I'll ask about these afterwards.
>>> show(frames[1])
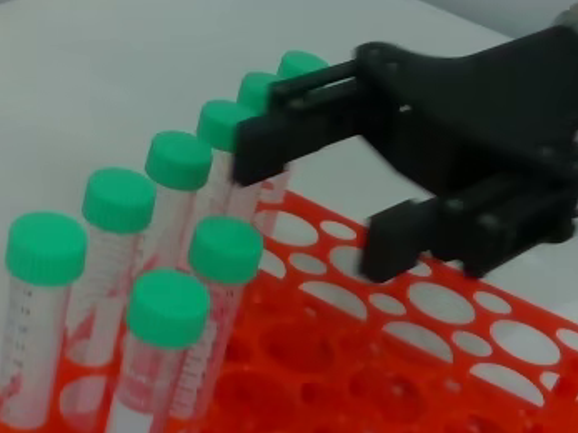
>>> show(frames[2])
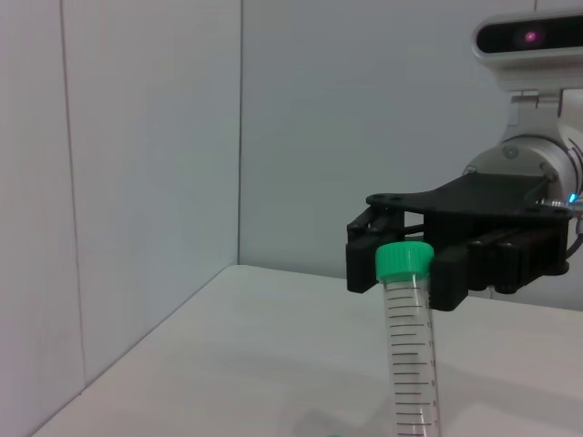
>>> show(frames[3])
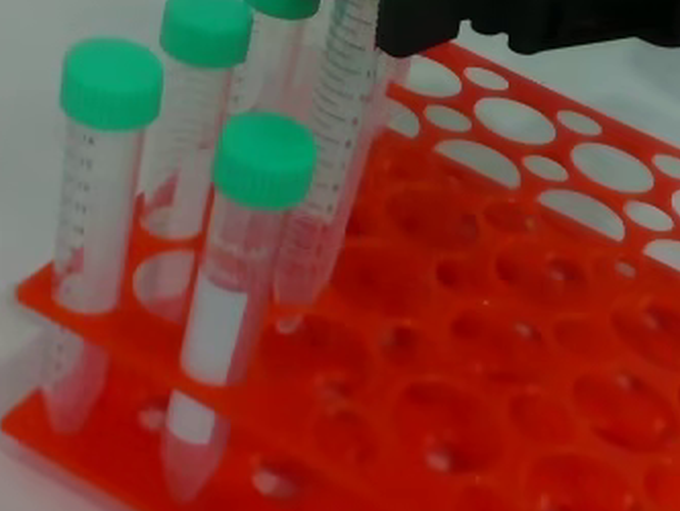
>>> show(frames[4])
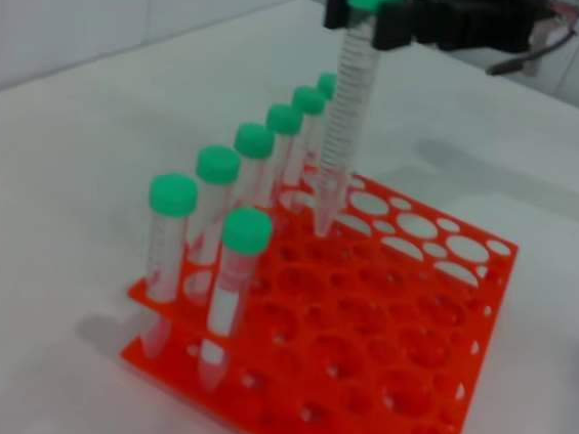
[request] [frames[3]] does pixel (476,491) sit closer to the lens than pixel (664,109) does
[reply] yes
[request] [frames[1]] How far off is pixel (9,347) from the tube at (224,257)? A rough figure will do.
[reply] Taking depth into account, the tube at (224,257) and pixel (9,347) are 0.06 m apart.
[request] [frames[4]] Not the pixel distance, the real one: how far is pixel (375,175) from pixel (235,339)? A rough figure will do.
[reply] The distance of pixel (375,175) from pixel (235,339) is about 0.31 m.
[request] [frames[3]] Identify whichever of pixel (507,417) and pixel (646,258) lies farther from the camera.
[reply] Checking pixel (507,417) against pixel (646,258), the farther from the camera turns out to be pixel (646,258).
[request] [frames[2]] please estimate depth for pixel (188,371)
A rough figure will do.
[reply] Pixel (188,371) has a depth from the camera of 0.57 m.
